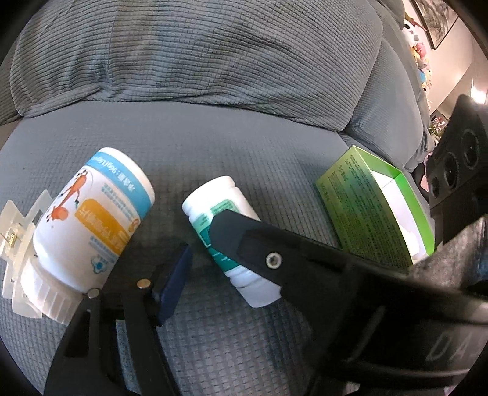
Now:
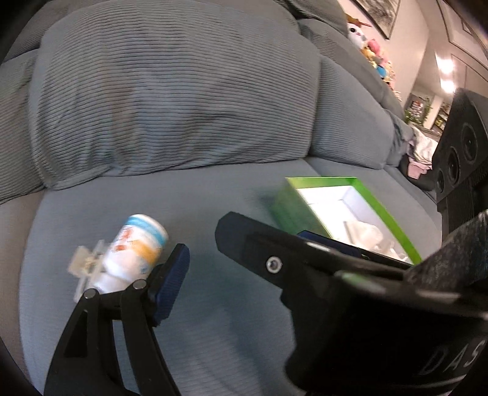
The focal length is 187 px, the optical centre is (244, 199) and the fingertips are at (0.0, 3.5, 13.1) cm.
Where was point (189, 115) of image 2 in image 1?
[228, 29]
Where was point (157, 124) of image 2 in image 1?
[179, 32]
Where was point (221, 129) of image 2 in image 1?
[266, 61]
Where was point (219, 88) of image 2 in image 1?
[277, 10]
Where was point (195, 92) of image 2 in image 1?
[245, 3]
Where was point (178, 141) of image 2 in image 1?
[202, 61]
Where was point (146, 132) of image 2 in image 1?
[160, 42]
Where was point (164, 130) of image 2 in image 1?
[187, 41]
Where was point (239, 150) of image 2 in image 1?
[280, 96]
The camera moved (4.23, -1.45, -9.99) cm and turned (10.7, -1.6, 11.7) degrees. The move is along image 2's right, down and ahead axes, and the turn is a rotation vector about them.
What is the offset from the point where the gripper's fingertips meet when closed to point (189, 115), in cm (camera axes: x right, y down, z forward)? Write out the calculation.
Match in image 1: (228, 29)
Lens distortion: too large to triangulate
Estimated depth ~ 27.7 cm
Right of the camera ~ -9.1 cm
Down from the camera ~ -13.7 cm
From the fingertips = (right, down, depth) - fingertips = (-9.1, -13.7, 27.7) - (0.0, 3.5, 13.1) = (-9.1, -17.2, 14.6) cm
Would the fingertips close on that exact spot? no
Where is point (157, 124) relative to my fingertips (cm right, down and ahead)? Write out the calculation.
Match in image 1: (179, 32)
Lens distortion: too large to triangulate
Estimated depth ~ 26.6 cm
Right of the camera ~ -14.3 cm
Down from the camera ~ -12.3 cm
From the fingertips = (right, down, depth) - fingertips = (-14.3, -12.3, 26.6) - (0.0, 3.5, 13.1) = (-14.3, -15.8, 13.5) cm
Would the fingertips close on that exact spot? no
